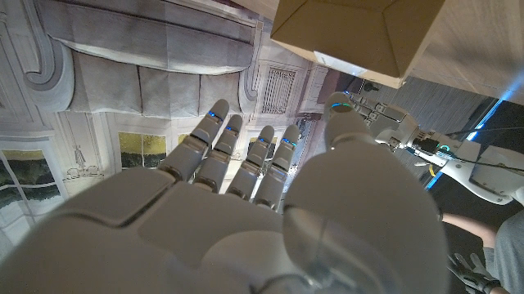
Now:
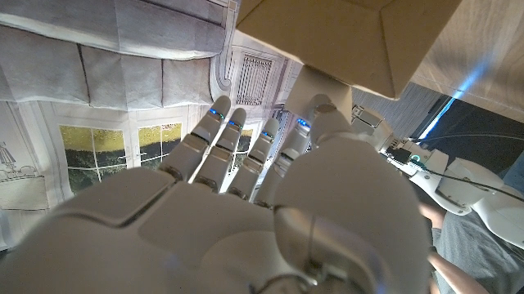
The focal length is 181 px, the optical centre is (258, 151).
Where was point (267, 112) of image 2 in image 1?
[291, 120]
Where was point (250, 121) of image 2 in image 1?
[275, 129]
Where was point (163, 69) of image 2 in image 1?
[200, 83]
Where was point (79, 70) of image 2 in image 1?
[136, 86]
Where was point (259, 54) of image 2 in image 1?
[284, 66]
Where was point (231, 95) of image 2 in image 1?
[257, 104]
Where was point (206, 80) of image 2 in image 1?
[236, 91]
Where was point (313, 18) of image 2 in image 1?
[331, 23]
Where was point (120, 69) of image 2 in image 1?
[167, 84]
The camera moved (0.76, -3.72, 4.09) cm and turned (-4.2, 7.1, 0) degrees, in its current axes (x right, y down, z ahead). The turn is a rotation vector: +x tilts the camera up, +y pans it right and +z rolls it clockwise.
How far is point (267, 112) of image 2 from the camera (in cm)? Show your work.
Same point in image 1: (291, 120)
Lens distortion: small
Corrected for the turn = (291, 120) rotated by (4.2, -7.1, 0) degrees = (269, 107)
Disparity in y = 107 - 112 = -5 px, too small to triangulate
Depth ≈ 92.4 cm
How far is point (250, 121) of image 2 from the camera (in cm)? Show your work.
Same point in image 1: (275, 129)
Lens distortion: small
Corrected for the turn = (275, 129) rotated by (4.2, -7.1, 0) degrees = (253, 115)
Disparity in y = 115 - 121 = -6 px, too small to triangulate
Depth ≈ 88.8 cm
